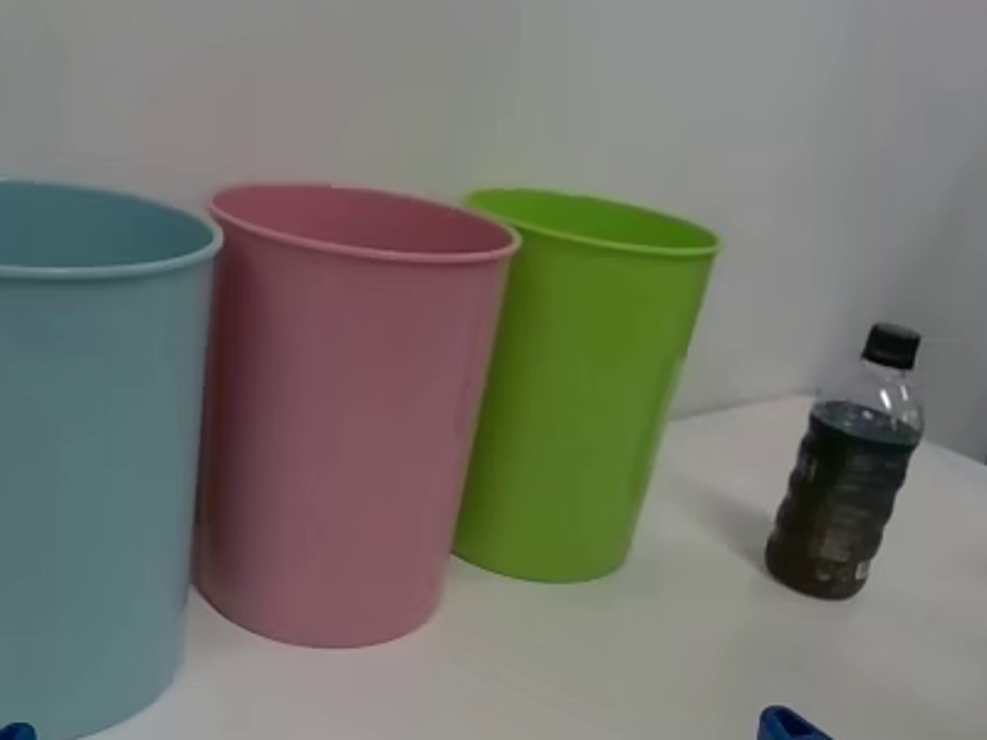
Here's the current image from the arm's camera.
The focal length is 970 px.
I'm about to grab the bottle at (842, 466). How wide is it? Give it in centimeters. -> 6.7 cm
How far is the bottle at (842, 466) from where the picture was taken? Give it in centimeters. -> 60.9 cm
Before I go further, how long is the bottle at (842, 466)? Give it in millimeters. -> 184 mm
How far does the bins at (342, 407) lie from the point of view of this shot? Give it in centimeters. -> 45.8 cm
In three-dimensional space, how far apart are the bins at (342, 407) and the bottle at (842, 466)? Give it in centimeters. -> 34.0 cm
